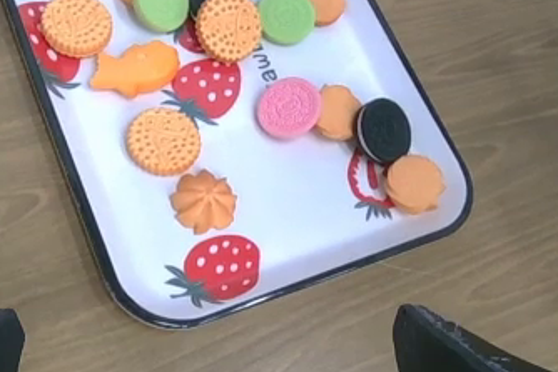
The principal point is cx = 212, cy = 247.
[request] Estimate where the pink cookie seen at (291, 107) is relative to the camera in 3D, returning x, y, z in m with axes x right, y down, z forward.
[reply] (0.054, -0.096, 0.449)
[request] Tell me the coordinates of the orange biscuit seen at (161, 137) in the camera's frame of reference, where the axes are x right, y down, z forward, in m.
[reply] (-0.034, -0.071, 0.426)
